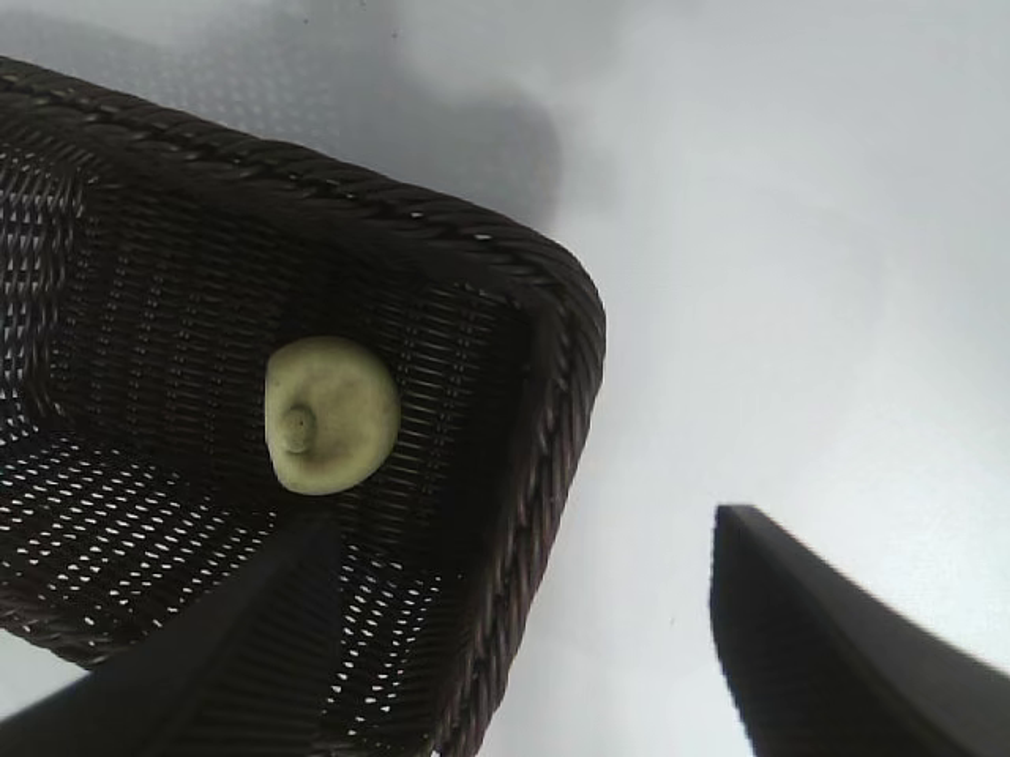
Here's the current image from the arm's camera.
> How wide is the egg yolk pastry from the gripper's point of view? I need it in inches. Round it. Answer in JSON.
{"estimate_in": 2}
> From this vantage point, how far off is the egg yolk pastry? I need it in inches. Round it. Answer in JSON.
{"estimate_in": 12}
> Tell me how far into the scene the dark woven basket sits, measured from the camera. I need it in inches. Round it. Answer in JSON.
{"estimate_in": 9}
